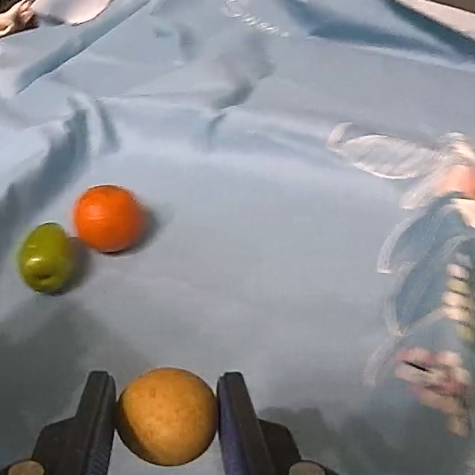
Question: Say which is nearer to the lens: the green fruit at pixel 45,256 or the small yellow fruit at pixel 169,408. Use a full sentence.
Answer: Of the green fruit at pixel 45,256 and the small yellow fruit at pixel 169,408, the shallower in depth is the small yellow fruit.

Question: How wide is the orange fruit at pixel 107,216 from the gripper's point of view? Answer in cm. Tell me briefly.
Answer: The orange fruit at pixel 107,216 has a width of 4.0cm.

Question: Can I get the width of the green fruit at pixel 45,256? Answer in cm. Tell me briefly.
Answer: The green fruit at pixel 45,256 has a width of 3.2cm.

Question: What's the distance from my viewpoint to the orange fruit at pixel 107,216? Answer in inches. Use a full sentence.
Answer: Seen from the camera, the orange fruit at pixel 107,216 lies at a depth of 10.2in.

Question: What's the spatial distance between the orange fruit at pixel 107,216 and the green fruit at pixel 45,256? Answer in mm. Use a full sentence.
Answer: From the orange fruit at pixel 107,216 to the green fruit at pixel 45,256 it is 43mm.

